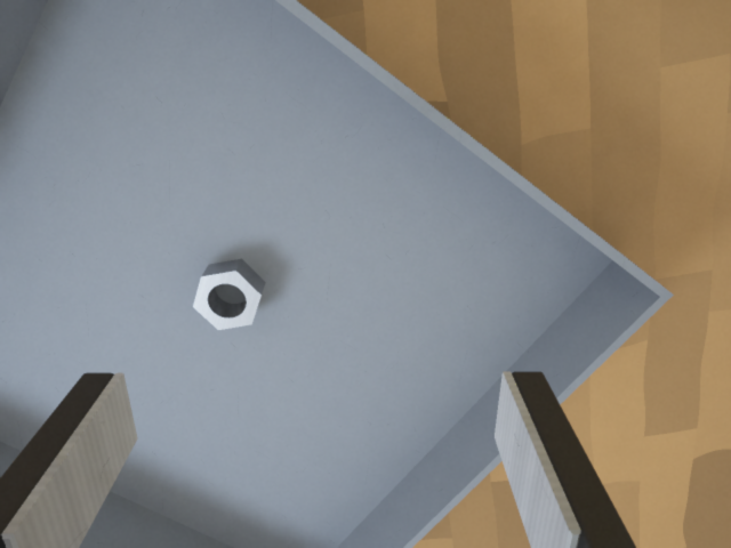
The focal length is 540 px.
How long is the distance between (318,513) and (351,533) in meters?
0.024

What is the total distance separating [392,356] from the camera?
25.9cm

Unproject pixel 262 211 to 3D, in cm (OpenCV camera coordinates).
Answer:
(-4.3, -2.6, 22.8)

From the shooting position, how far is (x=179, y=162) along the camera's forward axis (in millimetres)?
219

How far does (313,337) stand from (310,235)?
50 mm

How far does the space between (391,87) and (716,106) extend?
0.465 ft

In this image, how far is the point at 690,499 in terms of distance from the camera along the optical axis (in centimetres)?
30.6

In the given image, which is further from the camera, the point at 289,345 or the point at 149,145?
the point at 289,345

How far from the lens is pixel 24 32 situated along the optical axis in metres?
0.193

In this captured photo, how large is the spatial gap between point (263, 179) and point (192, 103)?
0.039 m

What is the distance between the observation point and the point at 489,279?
0.244 metres

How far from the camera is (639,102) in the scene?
0.714ft

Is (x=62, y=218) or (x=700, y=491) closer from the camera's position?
(x=62, y=218)

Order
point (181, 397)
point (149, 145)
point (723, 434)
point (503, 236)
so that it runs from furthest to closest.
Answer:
point (723, 434) > point (181, 397) > point (503, 236) > point (149, 145)

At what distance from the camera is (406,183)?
22.5cm

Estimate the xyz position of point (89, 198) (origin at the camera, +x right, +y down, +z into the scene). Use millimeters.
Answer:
(-113, -31, 224)

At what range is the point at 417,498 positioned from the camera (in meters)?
0.268

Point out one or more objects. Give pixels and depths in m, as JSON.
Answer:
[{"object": "tray", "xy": [337, 246], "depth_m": 0.235}, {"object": "nut", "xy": [223, 308], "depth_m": 0.238}]
